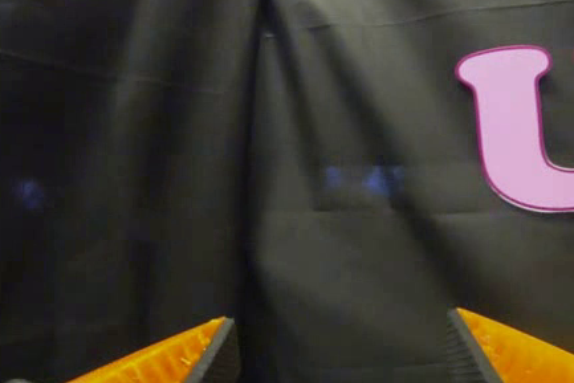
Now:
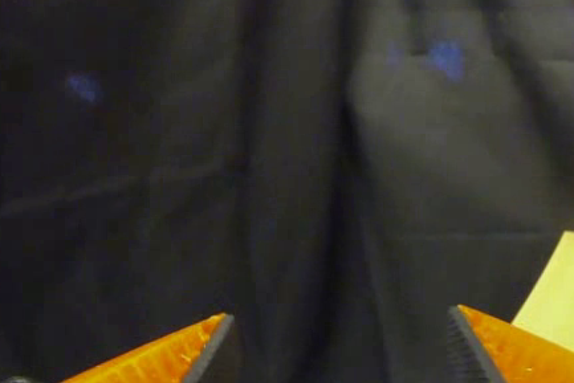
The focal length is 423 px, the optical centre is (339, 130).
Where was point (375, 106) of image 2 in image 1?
[278, 255]
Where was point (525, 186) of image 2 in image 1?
[428, 327]
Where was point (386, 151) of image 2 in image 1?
[291, 297]
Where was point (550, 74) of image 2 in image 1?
[446, 223]
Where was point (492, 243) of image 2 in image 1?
[401, 379]
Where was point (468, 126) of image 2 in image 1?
[368, 274]
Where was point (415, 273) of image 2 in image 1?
out of view
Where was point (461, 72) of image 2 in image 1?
[359, 222]
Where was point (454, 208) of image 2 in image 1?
[360, 349]
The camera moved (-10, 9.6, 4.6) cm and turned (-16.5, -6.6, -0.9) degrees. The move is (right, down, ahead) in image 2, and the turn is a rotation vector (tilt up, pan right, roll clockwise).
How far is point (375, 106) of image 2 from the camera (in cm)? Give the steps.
In image 1: (278, 255)
Lens distortion: too large to triangulate
Depth by eye ≈ 84.7 cm
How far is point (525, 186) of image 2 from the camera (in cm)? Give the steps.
In image 1: (428, 327)
Lens distortion: too large to triangulate
Depth by eye ≈ 75.6 cm
